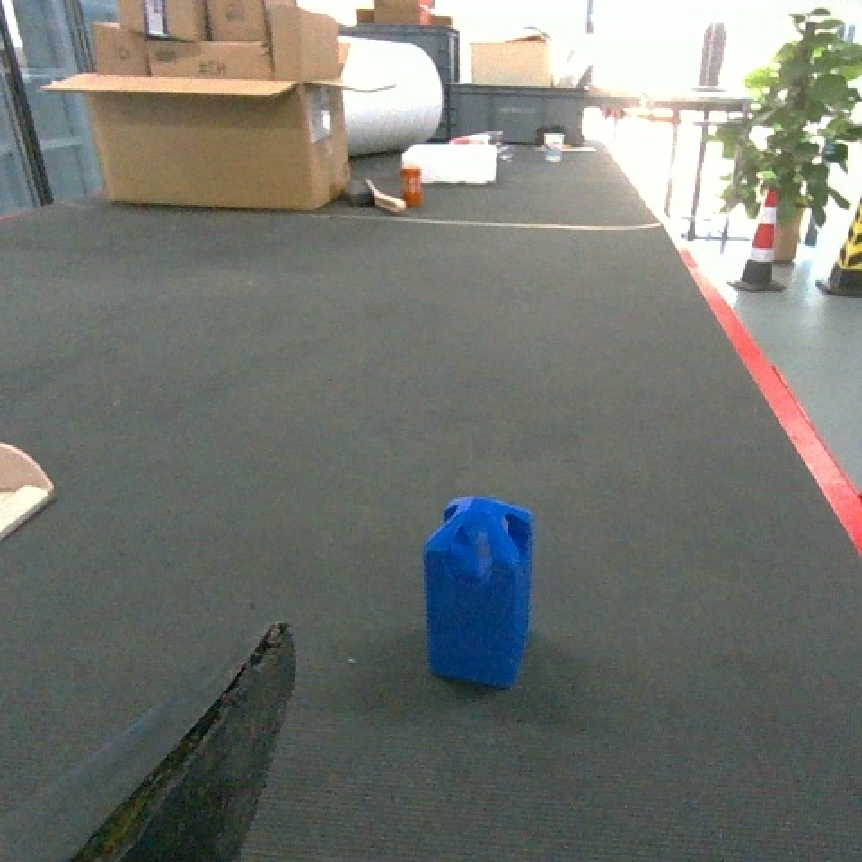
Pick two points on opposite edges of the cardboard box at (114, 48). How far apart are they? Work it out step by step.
Physical span ≈ 9.7 cm
Opposite edges: (94, 48), (146, 48)
Span in pixels = 146 - 94 = 52 px
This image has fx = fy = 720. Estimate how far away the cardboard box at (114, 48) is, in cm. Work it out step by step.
Distance from the camera = focal length × physical span / span in pixels = 720 × 9.7 / 52 = 134.3 cm
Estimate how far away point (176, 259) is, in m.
1.104
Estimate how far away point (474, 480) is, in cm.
54.8
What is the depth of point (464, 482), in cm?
54.5
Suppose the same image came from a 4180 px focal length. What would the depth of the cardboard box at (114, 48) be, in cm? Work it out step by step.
Distance from the camera = focal length × physical span / span in pixels = 4180 × 9.7 / 52 = 779.7 cm
